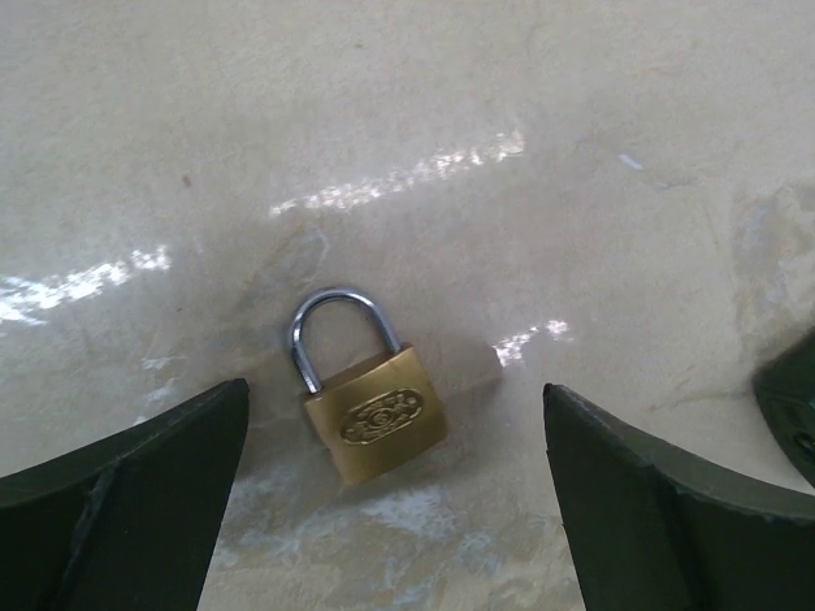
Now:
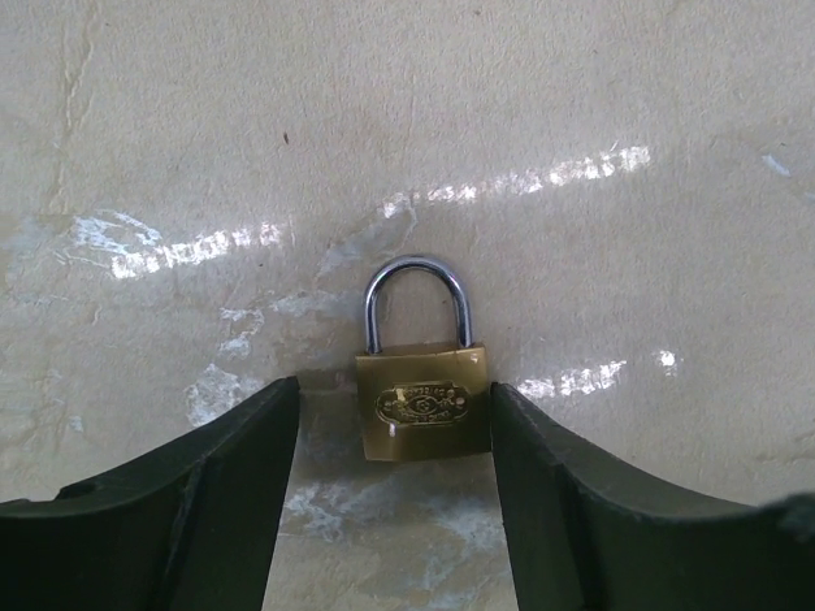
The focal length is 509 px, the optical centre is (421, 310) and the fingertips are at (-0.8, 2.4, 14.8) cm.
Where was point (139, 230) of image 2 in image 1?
[36, 292]
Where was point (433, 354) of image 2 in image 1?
[372, 370]
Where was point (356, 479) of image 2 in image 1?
[308, 500]
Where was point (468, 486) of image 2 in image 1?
[413, 483]
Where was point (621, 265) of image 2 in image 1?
[518, 263]
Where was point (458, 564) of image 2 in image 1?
[414, 559]
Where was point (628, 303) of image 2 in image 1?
[528, 296]
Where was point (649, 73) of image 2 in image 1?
[518, 91]
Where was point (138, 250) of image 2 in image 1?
[38, 313]
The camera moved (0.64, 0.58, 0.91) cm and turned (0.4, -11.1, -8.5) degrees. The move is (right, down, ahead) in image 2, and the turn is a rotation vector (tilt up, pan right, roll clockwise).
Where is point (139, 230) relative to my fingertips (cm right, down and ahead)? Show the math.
Same point in image 1: (36, 292)
Lens distortion: small
With the camera's turn undone = (36, 292) rotated by (-0.4, 11.1, 8.5) degrees = (178, 254)
Shift in x = 178 - 139 = 39 px
Pixels from centre = 178 - 421 = -243 px
Depth = (focal length * move right - pixels from centre * move ahead) / shift = (509 * 0.64 - (-243) * 0.91) / 39 = (325.76 - (-221.13)) / 39 = 546.89 / 39 = 14.0 cm
Right of the camera = (x - centre x) * depth / focal length = (139 - 421) * 14.0 / 509 = -7.8 cm
Down from the camera = (y - centre y) * depth / focal length = (230 - 310) * 14.0 / 509 = -2.2 cm
Offset = (right, down, depth) - fingertips = (-7.8, -2.2, 14.0) - (-0.8, 2.4, 14.8) = (-7.0, -4.6, -0.8) cm
Would closing now pinch that exact spot? no
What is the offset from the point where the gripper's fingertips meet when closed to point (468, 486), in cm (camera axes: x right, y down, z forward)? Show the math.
Same point in image 1: (413, 483)
Lens distortion: small
With the camera's turn undone = (413, 483) rotated by (-0.4, 11.1, 8.5) degrees = (486, 493)
Shift in x = 486 - 468 = 18 px
Pixels from centre = 486 - 421 = 65 px
Depth = (focal length * move right - pixels from centre * move ahead) / shift = (509 * 0.64 - 65 * 0.91) / 18 = (325.76 - 59.15) / 18 = 266.61 / 18 = 14.8 cm
Right of the camera = (x - centre x) * depth / focal length = (468 - 421) * 14.8 / 509 = 1.4 cm
Down from the camera = (y - centre y) * depth / focal length = (486 - 310) * 14.8 / 509 = 5.1 cm
Offset = (right, down, depth) - fingertips = (1.4, 5.1, 14.8) - (-0.8, 2.4, 14.8) = (2.2, 2.7, 0.0) cm
Would closing now pinch that exact spot? maybe
